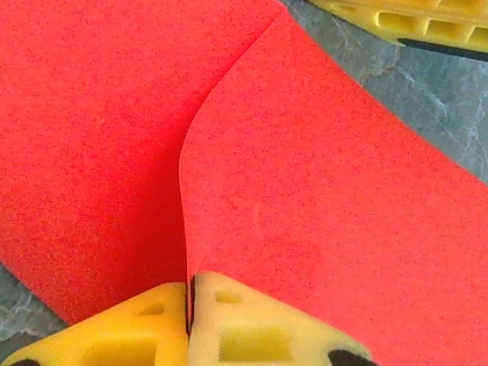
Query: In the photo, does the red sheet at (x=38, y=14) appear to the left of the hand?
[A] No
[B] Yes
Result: B
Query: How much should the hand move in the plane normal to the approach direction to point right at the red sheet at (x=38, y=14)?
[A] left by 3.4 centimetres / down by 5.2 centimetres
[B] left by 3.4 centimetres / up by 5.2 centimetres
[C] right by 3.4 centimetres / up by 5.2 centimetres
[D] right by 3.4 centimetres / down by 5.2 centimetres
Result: B
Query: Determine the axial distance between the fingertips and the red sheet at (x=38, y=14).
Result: 2.9 centimetres
